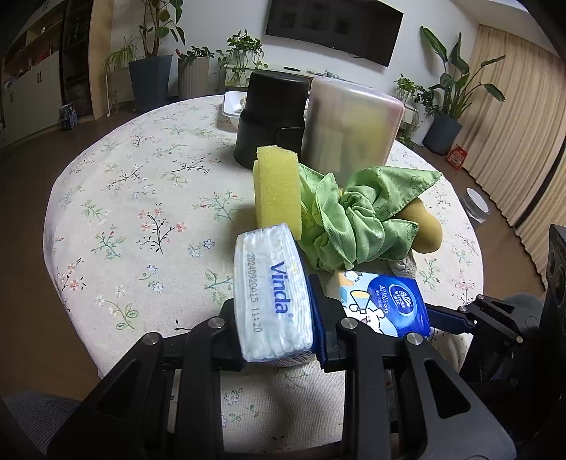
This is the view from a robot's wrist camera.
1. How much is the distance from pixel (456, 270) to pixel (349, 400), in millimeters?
Straight line: 243 millimeters.
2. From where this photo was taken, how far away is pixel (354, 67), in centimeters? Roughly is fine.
The camera is 176 centimeters from pixel (354, 67).
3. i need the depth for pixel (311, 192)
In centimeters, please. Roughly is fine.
Pixel (311, 192) sits about 15 centimeters away.
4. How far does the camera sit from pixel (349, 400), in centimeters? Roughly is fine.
Maybe 5 centimeters.
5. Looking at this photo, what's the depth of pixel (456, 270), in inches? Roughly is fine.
About 8 inches from the camera.
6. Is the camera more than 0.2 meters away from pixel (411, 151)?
yes
